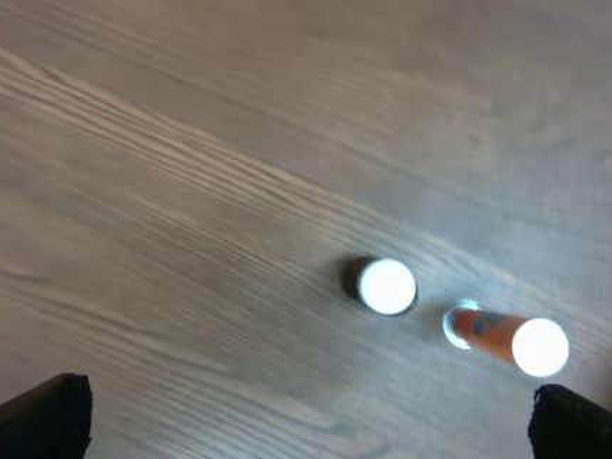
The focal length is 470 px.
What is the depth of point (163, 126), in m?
0.390
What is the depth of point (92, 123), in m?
0.395
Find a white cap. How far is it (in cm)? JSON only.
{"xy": [541, 341], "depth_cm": 22.6}
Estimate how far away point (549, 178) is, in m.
0.367
